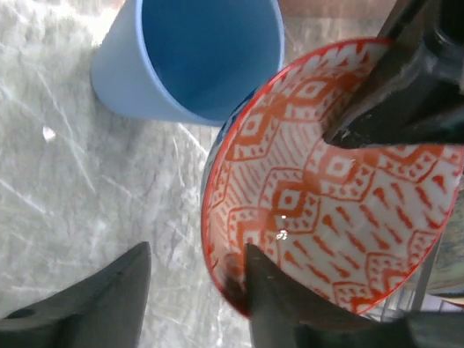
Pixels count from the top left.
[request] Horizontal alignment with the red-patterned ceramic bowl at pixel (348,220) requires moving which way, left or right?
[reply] right
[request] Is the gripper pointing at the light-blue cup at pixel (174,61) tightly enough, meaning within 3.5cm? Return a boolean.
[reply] true
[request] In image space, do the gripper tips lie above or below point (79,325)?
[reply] above
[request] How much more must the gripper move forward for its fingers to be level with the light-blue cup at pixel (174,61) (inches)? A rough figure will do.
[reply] roughly 7in
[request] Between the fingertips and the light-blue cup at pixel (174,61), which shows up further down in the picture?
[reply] the fingertips
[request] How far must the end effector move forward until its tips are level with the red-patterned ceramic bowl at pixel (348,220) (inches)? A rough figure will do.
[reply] roughly 1in
